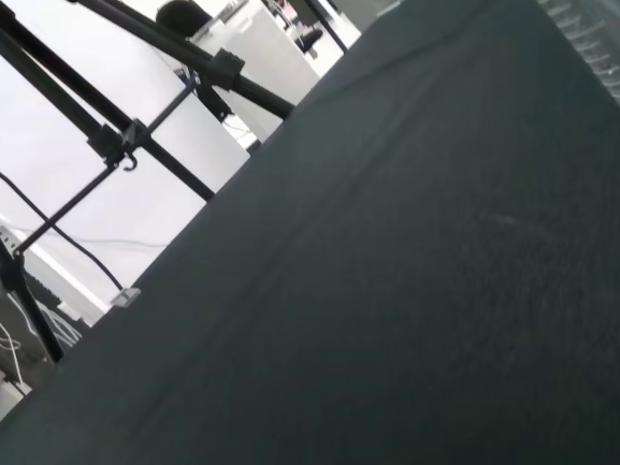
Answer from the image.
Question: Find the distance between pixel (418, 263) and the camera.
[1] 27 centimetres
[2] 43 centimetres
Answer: 1

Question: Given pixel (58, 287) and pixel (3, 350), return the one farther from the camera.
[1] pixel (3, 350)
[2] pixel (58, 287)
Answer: 1

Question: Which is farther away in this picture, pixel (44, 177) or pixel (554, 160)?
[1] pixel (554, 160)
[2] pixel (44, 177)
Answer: 2

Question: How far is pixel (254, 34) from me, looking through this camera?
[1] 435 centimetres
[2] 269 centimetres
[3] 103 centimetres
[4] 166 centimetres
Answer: 2

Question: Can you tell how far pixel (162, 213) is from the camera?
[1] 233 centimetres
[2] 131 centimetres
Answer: 1

